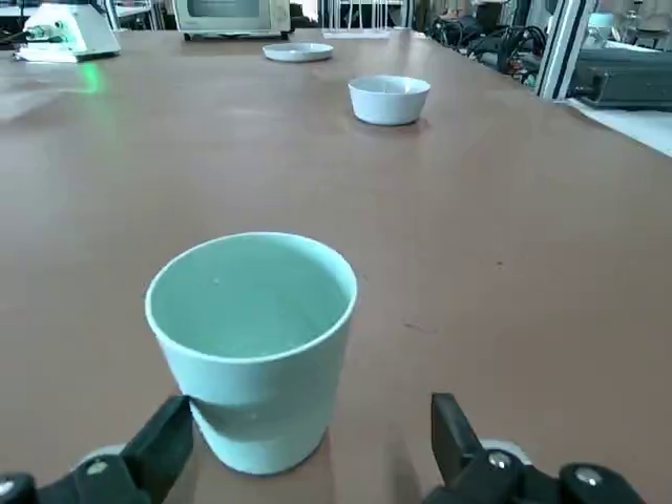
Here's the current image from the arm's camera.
**What's the 3D distance the point at (x=310, y=197) to the point at (x=484, y=117)?
1. 717 millimetres
2. 381 millimetres**
2

**What's the 3D distance the point at (x=510, y=311) to the cup @ (x=252, y=347)?
1. 255 millimetres
2. 167 millimetres**
2

**What's the 3D distance the point at (x=592, y=351) to the point at (x=138, y=108)?
1. 1259 millimetres
2. 688 millimetres**
2

